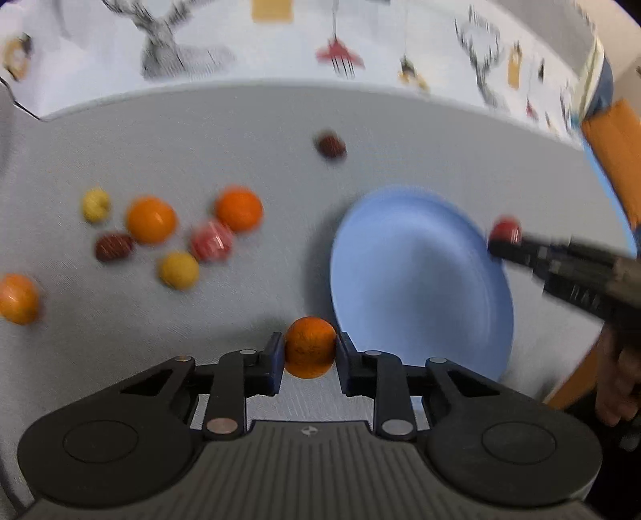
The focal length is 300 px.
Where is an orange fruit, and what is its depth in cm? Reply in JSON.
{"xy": [310, 349], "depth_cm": 14.2}
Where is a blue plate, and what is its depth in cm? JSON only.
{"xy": [419, 289], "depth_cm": 25.6}
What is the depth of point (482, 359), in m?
0.241
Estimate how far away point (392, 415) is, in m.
0.064
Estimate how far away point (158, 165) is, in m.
0.232
